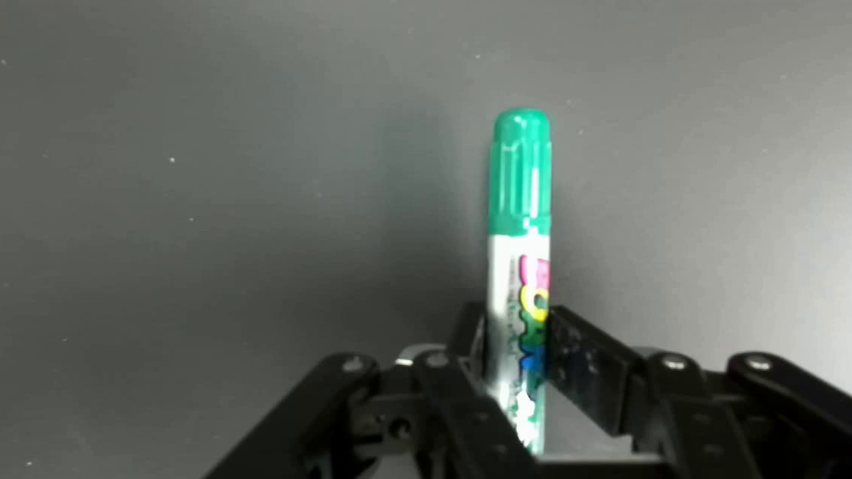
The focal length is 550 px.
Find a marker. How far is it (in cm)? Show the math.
Position in the image: (519, 205)
Edges: (489, 281), (549, 282)
Apparent span = √((549 - 489)² + (282 - 281)²) = 60 px
Real span ≈ 1.6 cm
Depth = focal length · real span / apparent span = 550 · 1.6 / 60 = 14.7 cm
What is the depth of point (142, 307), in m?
0.200
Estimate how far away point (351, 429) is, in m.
0.101
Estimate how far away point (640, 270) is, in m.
0.178
